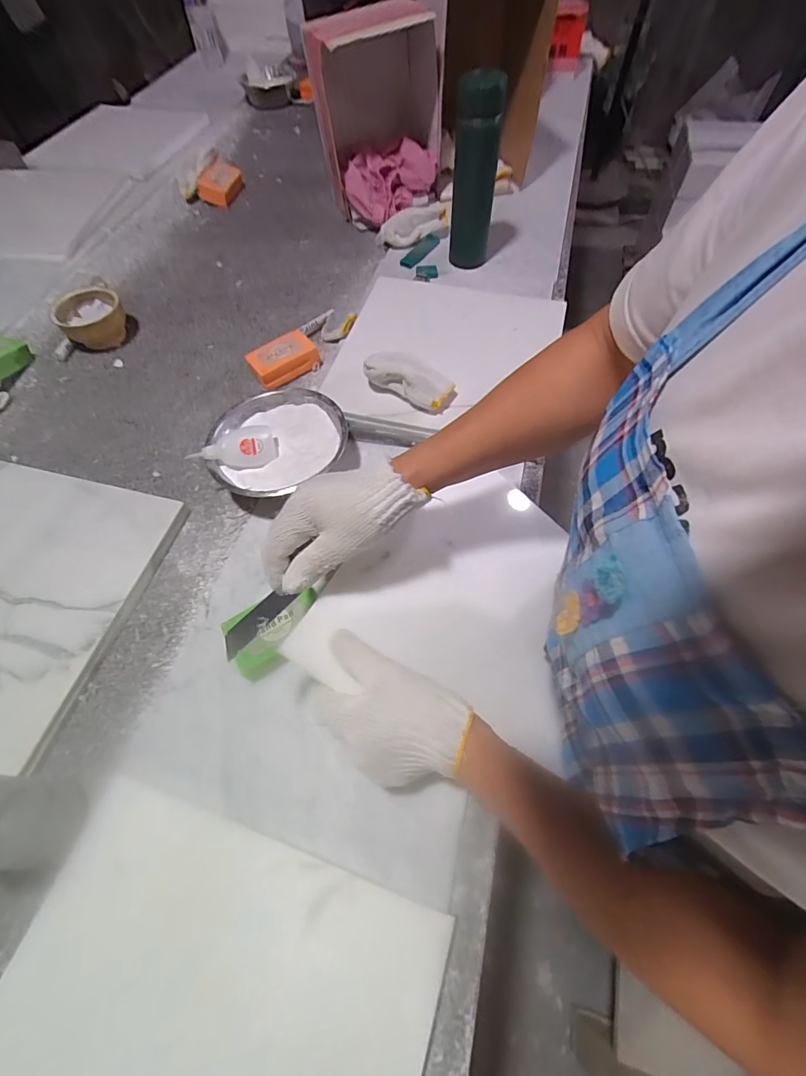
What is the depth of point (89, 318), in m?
0.66
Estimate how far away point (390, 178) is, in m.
0.79
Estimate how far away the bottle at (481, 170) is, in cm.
67.0
